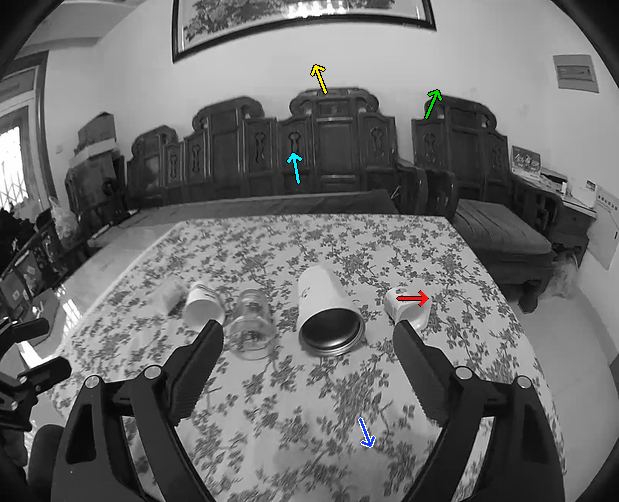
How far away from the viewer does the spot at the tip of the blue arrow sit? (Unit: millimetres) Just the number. 204
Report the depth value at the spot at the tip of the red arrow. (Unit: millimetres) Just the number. 322
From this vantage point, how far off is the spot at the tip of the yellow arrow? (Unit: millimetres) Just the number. 1083
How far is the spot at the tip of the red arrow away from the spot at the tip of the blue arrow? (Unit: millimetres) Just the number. 222
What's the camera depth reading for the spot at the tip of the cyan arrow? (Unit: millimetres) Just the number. 1323
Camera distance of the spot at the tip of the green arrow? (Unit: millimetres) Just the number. 1014
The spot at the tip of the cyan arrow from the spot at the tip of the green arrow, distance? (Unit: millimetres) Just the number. 1004
